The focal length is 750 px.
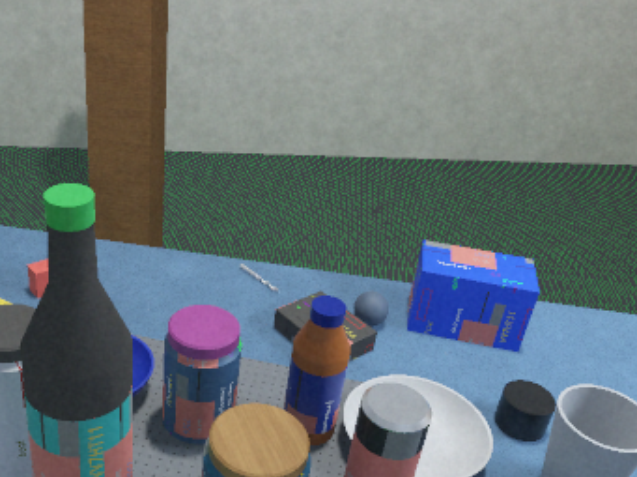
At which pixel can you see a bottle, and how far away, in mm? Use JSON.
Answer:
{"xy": [318, 369], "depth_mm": 654}

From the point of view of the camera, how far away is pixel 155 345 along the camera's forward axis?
79.1 centimetres

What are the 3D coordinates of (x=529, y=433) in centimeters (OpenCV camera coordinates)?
(19.9, 18.7, 74.3)

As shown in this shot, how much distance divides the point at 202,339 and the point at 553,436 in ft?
1.02

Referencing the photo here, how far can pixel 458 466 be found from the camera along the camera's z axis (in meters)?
0.69

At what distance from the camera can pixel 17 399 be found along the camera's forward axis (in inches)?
22.02

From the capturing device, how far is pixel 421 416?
562 millimetres

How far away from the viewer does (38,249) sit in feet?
3.00

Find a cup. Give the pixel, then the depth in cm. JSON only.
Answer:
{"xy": [585, 462], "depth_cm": 63.8}

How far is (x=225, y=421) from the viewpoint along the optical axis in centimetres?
57.0

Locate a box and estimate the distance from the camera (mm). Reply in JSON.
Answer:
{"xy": [471, 296], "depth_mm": 844}

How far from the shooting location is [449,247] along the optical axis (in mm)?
886

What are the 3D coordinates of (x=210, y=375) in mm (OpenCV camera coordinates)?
(-93, 117, 632)

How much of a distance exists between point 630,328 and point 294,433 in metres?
0.54

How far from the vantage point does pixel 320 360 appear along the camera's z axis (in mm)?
650
